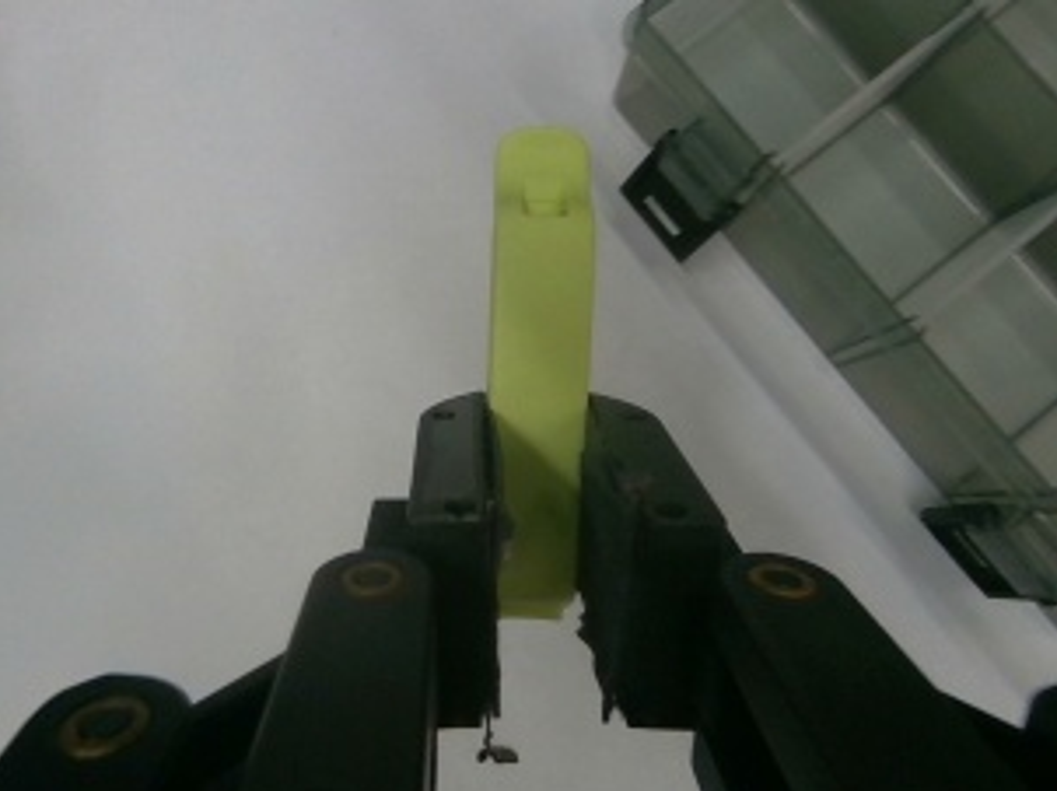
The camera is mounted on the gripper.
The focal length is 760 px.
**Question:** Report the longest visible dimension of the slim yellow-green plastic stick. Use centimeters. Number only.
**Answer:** 5.6

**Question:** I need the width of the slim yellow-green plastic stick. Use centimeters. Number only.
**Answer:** 1.0

